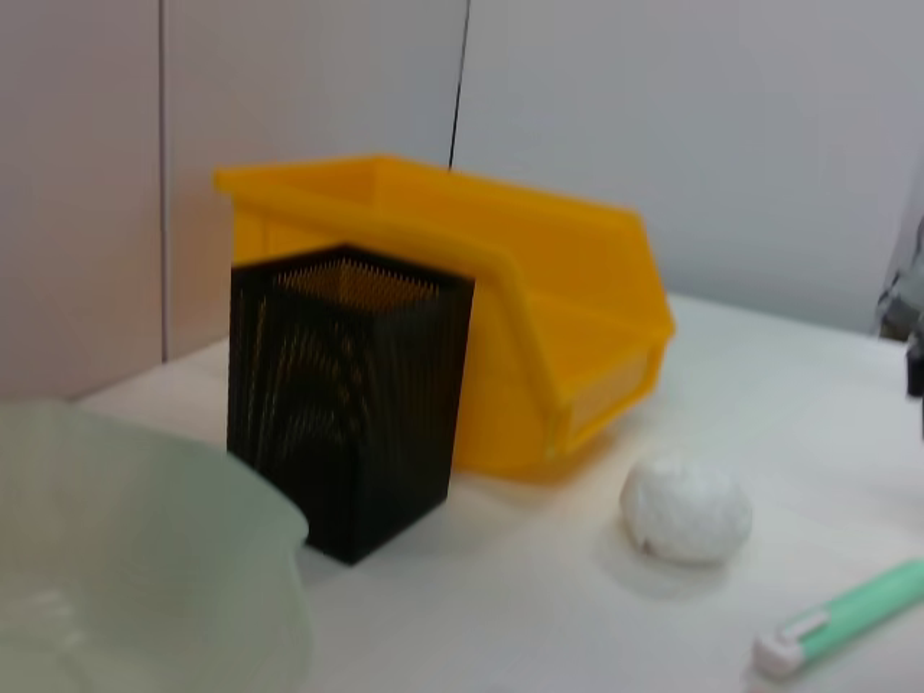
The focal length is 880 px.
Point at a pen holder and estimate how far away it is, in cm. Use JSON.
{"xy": [347, 397], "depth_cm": 32.8}
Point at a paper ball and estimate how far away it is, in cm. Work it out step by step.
Position in the image: (685, 508)
Edges: (621, 496), (751, 525)
Size in pixels = √((751 − 621)² + (525 − 496)²) = 133 px
True size ≈ 5.4 cm
Distance = focal length × true size / size in pixels = 880 × 5.4 / 133 = 35.7 cm
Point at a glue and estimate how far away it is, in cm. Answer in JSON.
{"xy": [843, 622], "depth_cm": 33.4}
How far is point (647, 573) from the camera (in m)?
0.369
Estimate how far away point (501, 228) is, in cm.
51.6
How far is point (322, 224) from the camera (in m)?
0.427
